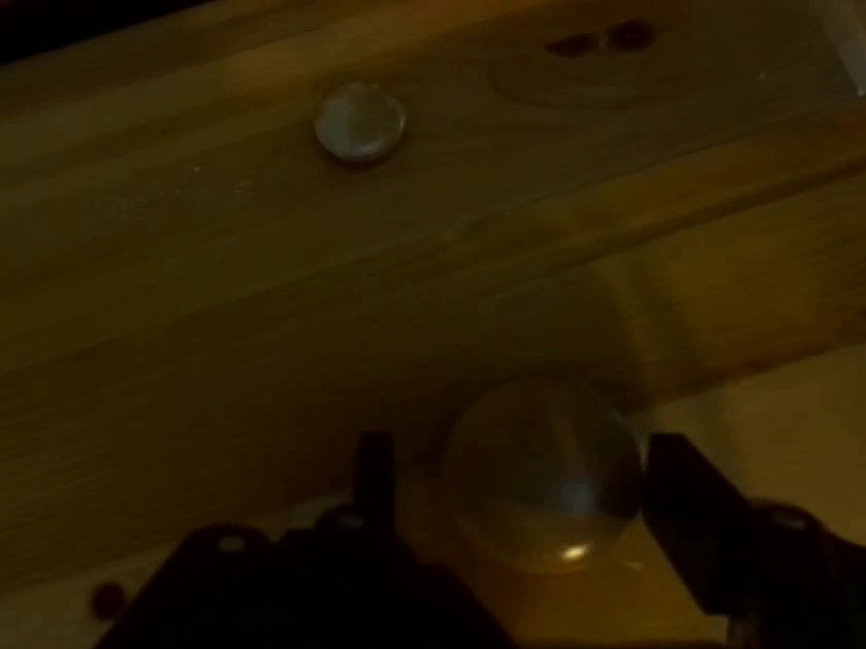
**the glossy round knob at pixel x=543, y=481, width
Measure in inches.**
It's about 1.8 in across.

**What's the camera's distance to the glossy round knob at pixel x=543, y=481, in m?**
It's roughly 0.177 m from the lens.

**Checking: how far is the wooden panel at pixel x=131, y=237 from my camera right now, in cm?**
Roughly 37.7 cm.

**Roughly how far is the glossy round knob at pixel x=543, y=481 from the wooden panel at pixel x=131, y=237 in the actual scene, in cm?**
About 27.4 cm, straight-line.

